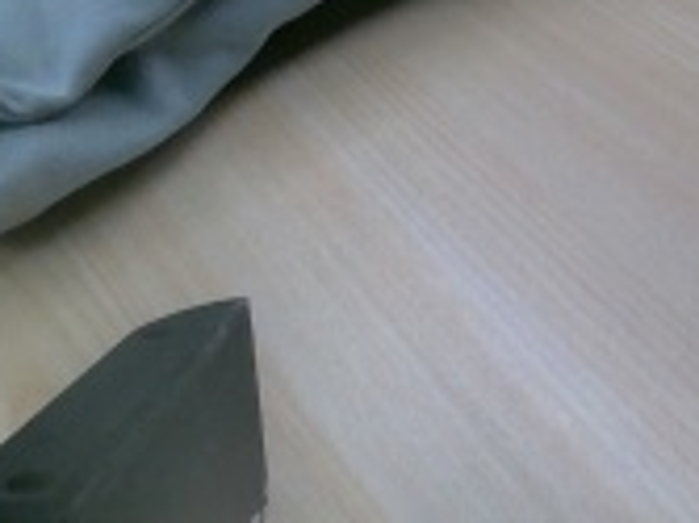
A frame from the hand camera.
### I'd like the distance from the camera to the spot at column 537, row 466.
Looks like 0.13 m.

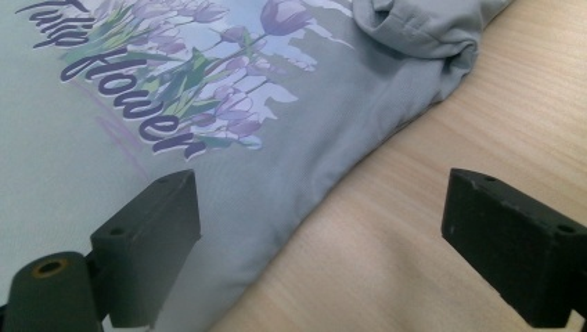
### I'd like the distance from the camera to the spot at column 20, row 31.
Looks like 0.20 m.

